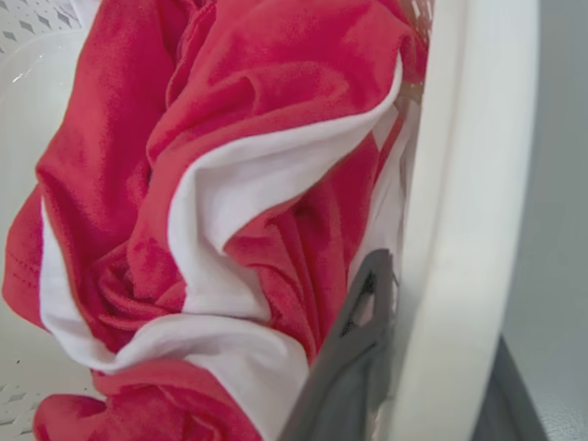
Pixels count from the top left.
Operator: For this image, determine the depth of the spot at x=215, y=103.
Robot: About 0.142 meters.
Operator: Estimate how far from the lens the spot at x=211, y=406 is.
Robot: About 0.147 meters.
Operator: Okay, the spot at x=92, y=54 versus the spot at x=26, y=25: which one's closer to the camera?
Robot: The spot at x=92, y=54.
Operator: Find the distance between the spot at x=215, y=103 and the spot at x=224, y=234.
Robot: About 0.036 meters.
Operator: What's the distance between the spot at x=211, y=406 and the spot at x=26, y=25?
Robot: About 0.201 meters.
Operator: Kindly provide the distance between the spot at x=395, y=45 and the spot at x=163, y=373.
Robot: About 0.111 meters.
